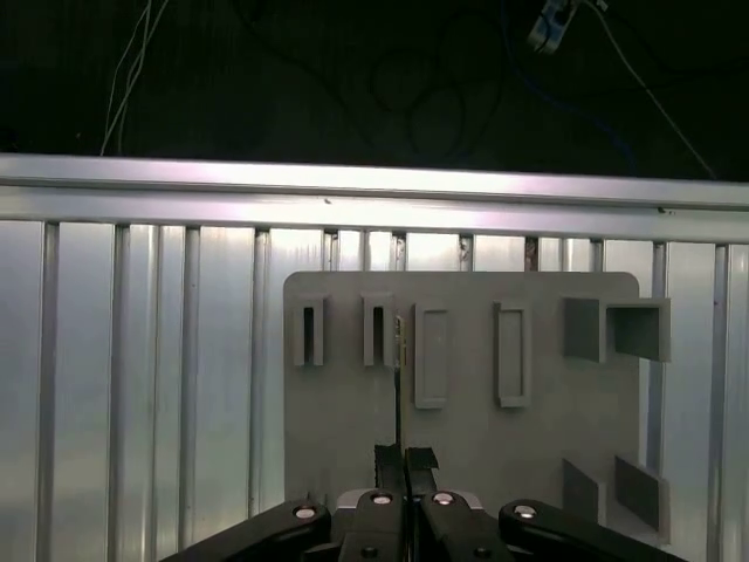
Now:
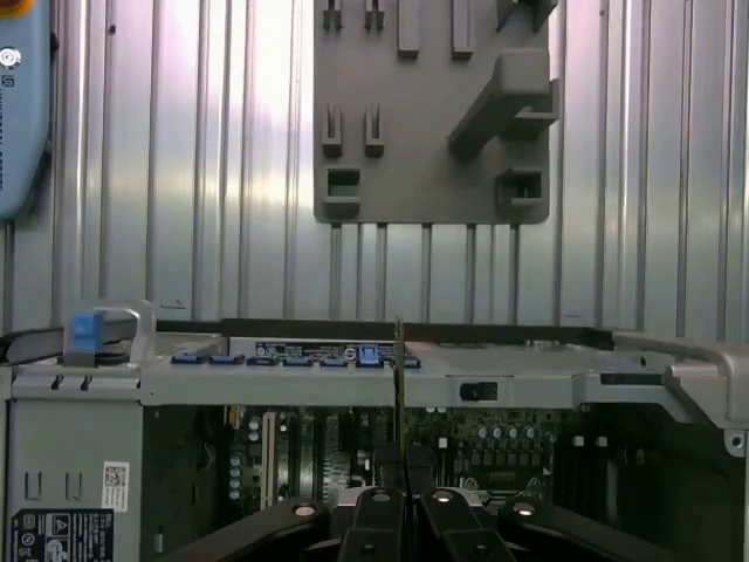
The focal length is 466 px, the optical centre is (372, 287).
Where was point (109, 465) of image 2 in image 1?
out of view
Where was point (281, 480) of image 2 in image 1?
out of view
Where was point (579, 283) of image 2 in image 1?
out of view
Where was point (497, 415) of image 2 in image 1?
out of view
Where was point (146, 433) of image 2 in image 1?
out of view
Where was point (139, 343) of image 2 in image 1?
out of view
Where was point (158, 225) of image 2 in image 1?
out of view
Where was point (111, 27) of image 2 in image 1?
out of view
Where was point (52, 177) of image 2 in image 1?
out of view
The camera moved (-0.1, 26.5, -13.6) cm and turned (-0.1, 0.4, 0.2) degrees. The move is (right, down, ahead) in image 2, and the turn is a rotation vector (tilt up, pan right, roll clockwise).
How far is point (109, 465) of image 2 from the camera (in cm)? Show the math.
In image 1: out of view, so can't triangulate
Depth by eye: about 23.5 cm
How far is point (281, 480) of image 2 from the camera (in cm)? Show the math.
In image 1: out of view, so can't triangulate
Depth by eye: about 38.1 cm
